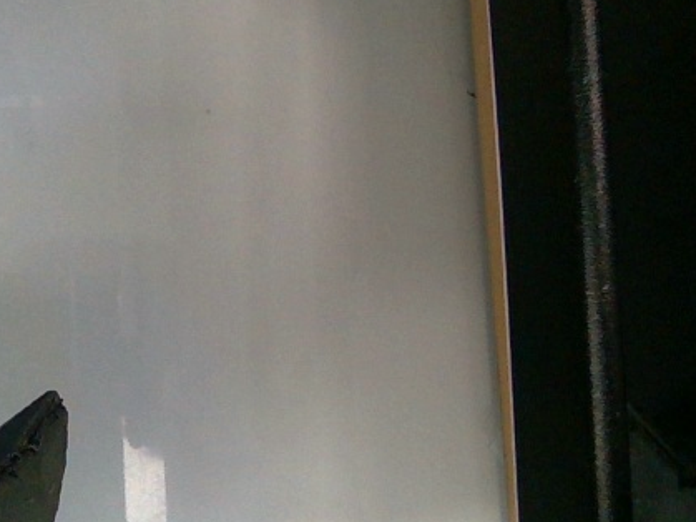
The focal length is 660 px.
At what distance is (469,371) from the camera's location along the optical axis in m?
0.29

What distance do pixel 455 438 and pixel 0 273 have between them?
7.51 inches

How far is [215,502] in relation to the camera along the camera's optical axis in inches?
8.77

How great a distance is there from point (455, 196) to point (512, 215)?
0.20 metres

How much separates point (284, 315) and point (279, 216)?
0.04 metres

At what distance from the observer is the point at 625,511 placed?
8.9 cm

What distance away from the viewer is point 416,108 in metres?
0.28

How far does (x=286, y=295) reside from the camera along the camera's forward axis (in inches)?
9.55

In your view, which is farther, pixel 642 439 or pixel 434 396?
pixel 434 396

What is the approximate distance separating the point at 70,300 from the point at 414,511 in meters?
0.16

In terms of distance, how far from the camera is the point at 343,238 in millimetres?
258

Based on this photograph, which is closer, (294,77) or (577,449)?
(577,449)

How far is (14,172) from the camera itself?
0.19m

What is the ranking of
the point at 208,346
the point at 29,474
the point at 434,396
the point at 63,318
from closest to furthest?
the point at 29,474, the point at 63,318, the point at 208,346, the point at 434,396

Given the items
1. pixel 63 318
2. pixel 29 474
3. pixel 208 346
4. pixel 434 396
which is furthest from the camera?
pixel 434 396

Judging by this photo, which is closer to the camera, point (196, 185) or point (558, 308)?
point (558, 308)

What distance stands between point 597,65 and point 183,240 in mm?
163

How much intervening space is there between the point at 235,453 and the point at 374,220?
0.343 ft

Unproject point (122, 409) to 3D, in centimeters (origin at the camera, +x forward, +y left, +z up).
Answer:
(20.7, 7.3, -4.8)

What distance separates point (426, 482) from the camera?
27.3 cm

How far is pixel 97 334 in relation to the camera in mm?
204

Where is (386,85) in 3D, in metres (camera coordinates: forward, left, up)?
(0.274, -0.015, 0.072)

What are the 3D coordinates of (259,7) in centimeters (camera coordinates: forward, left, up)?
(24.4, 3.3, 9.4)
